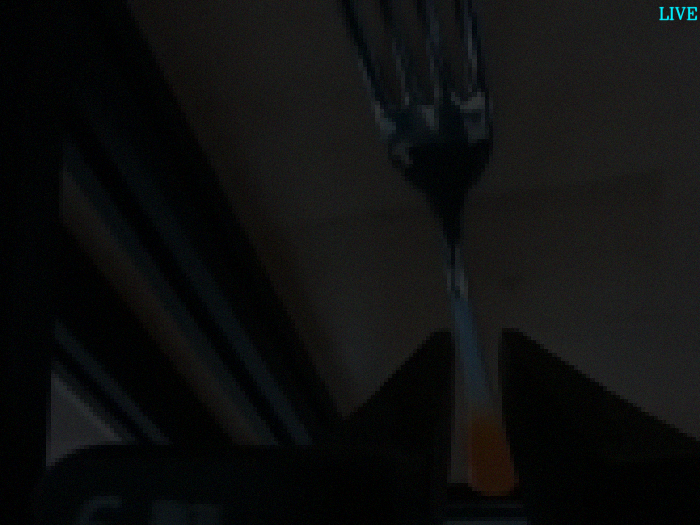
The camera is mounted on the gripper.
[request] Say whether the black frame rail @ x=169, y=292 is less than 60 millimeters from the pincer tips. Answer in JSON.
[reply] {"estimate": false}
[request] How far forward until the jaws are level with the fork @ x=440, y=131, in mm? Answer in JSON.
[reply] {"estimate_mm": 16}
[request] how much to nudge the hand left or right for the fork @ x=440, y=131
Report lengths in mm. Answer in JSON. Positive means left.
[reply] {"left_mm": 6}
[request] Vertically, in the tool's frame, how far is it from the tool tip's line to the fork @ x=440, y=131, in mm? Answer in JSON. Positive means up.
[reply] {"up_mm": 48}
